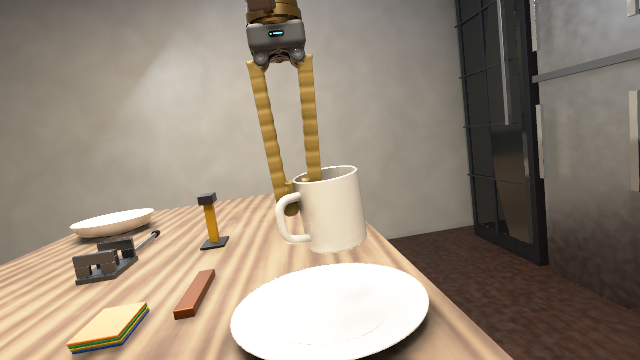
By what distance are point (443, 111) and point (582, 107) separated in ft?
4.69

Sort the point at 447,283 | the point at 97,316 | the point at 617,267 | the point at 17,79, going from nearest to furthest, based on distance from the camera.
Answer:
1. the point at 97,316
2. the point at 617,267
3. the point at 447,283
4. the point at 17,79

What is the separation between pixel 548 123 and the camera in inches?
79.06

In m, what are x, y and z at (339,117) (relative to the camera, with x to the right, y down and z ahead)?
(0.174, -0.558, 3.062)

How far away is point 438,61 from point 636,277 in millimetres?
2176

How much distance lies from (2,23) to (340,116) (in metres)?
2.79

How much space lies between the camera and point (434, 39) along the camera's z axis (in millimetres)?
3077

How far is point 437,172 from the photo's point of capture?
321.6 centimetres

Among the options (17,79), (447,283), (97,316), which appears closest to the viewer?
(97,316)

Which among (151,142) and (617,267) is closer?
(617,267)

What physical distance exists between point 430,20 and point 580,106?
1.69 meters

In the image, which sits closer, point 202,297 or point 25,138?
point 202,297

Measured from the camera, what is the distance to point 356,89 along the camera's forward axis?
3.05m

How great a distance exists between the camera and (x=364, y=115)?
3084mm

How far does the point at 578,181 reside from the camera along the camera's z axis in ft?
6.10

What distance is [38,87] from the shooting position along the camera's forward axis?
277.6cm

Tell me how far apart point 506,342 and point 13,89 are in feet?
12.53

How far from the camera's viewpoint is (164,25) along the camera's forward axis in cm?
282.6

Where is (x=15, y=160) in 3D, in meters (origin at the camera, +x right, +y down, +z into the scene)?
(-2.503, -0.160, 2.816)

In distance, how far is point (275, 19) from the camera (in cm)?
39.7

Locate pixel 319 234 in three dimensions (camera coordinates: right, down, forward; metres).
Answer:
(-0.001, 0.068, 0.427)

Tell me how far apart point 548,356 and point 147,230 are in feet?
5.50

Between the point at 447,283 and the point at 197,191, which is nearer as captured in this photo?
the point at 447,283
